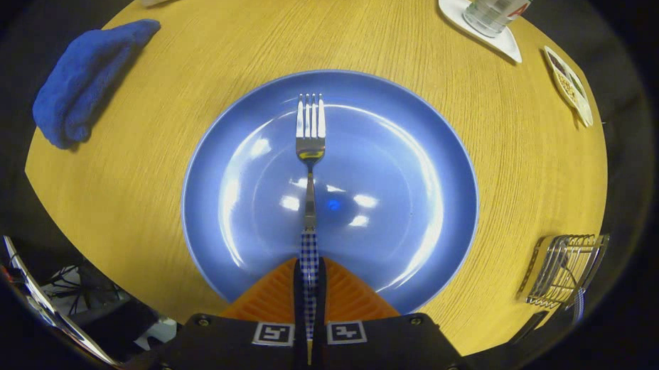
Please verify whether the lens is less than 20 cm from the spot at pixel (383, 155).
yes
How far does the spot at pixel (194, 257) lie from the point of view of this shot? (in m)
around 0.129 m
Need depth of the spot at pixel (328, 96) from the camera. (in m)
around 0.163 m
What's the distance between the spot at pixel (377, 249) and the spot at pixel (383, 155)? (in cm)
around 8.0 cm
